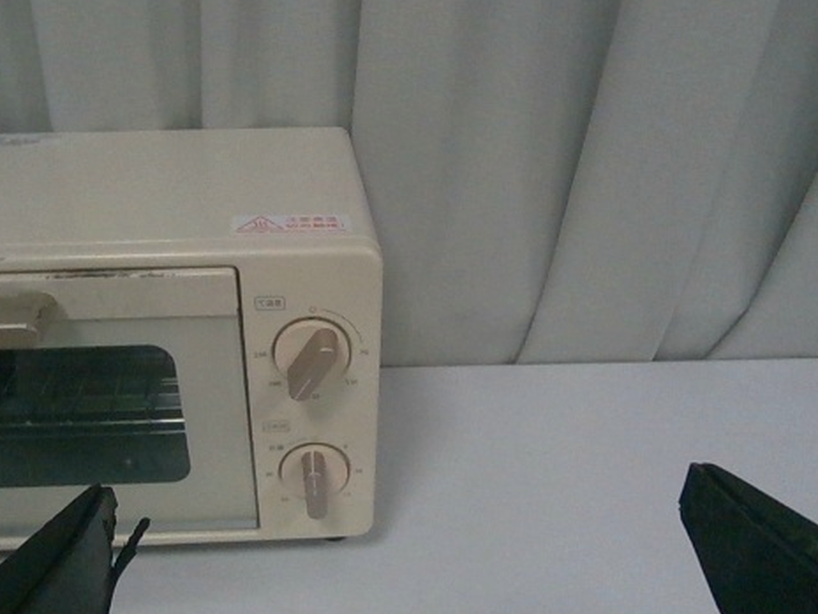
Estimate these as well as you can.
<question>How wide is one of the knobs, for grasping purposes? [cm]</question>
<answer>3.4</answer>
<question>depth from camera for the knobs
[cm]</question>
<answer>32.3</answer>
